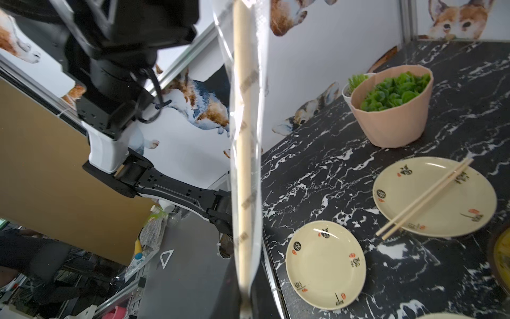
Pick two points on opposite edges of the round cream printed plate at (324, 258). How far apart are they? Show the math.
Real size ≈ 14.7 cm
Opposite edges: (288, 275), (363, 254)
Size in the image = √((363 − 288)² + (275 − 254)²) = 78 px
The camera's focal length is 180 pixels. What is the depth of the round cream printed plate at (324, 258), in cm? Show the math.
Depth = focal length × real size ÷ size in the image = 180 × 14.7 ÷ 78 = 33.9 cm
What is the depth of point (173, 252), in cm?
67.6
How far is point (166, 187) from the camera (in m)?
0.432
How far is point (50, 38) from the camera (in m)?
0.165
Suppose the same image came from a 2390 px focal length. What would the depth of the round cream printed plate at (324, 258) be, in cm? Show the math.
Depth = focal length × real size ÷ size in the image = 2390 × 14.7 ÷ 78 = 450.4 cm
